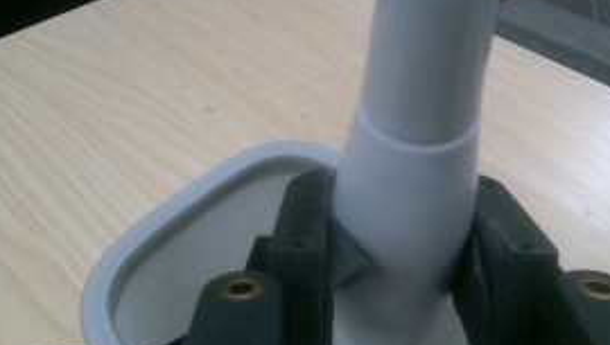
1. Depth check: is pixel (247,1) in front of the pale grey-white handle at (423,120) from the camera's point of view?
No.
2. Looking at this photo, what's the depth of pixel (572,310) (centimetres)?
6.2 centimetres.
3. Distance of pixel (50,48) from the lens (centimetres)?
38.6 centimetres.
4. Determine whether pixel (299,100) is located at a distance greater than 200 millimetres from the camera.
Yes.
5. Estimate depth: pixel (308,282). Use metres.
0.073 metres.
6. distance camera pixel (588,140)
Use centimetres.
28.6 centimetres.
